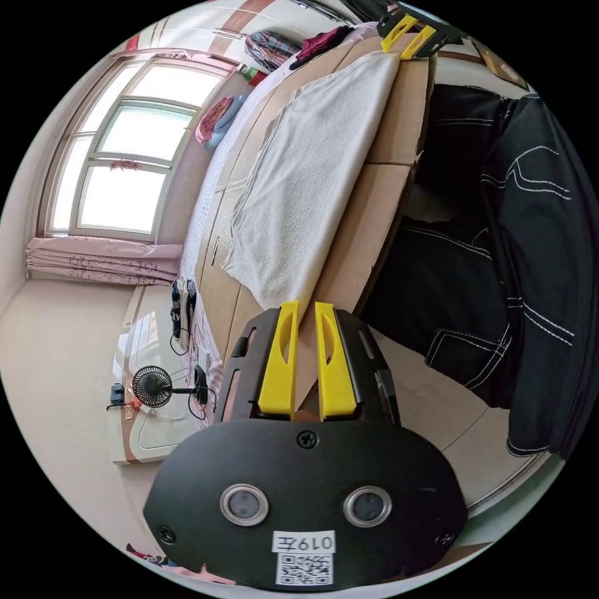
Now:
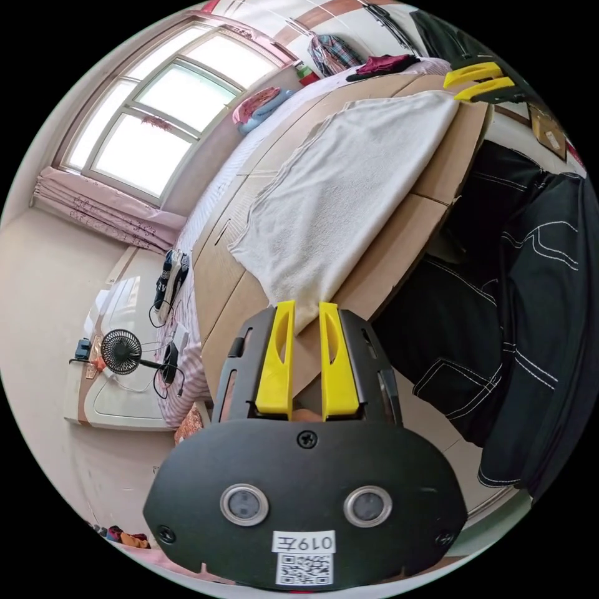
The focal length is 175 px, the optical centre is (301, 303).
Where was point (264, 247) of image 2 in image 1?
[249, 258]
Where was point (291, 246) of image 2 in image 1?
[270, 251]
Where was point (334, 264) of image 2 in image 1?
[308, 260]
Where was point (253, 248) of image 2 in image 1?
[241, 261]
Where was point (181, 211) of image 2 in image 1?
[175, 240]
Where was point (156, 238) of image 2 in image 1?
[160, 272]
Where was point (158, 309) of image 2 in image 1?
[178, 337]
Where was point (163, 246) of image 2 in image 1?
[168, 277]
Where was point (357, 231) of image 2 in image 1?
[322, 220]
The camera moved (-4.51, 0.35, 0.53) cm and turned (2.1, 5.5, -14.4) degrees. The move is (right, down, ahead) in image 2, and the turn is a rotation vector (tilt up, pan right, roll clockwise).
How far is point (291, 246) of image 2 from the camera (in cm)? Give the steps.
Match in image 1: (270, 251)
Lens distortion: small
Without the rotation = (270, 251) rotated by (-2.1, -5.5, 14.4) degrees = (266, 249)
Shift in x = 266 - 291 = -25 px
Pixels from centre = 266 - 301 = -35 px
Depth = (focal length * move right - pixels from centre * move ahead) / shift = (175 * (-4.51) - (-35) * 0.53) / (-25) = (-789.25 - (-18.55)) / (-25) = -770.7 / (-25) = 30.8 cm
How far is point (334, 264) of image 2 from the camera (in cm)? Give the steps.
Match in image 1: (308, 260)
Lens distortion: small
Without the rotation = (308, 260) rotated by (-2.1, -5.5, 14.4) degrees = (301, 268)
Shift in x = 301 - 334 = -33 px
Pixels from centre = 301 - 301 = 0 px
Depth = (focal length * move right - pixels from centre * move ahead) / shift = (175 * (-4.51) - 0 * 0.53) / (-33) = (-789.25 - 0) / (-33) = -789.25 / (-33) = 23.9 cm
